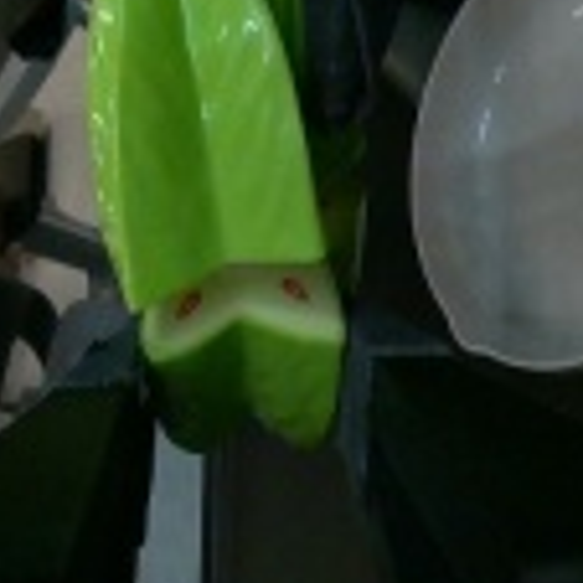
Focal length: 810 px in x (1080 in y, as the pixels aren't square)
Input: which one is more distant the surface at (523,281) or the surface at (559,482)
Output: Of the surface at (523,281) and the surface at (559,482), the one with the larger depth is the surface at (523,281).
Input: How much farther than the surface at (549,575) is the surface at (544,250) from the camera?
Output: How much farther the surface at (544,250) is than the surface at (549,575) from the camera: 226 millimeters.
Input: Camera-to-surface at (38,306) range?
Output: In camera coordinates, the surface at (38,306) has a depth of 1149 millimeters.
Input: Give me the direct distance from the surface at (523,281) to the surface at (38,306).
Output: Taking depth into account, the surface at (523,281) and the surface at (38,306) are 958 millimeters apart.
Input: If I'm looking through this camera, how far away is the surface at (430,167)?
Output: Along the camera's viewing axis, the surface at (430,167) is 321 millimeters out.
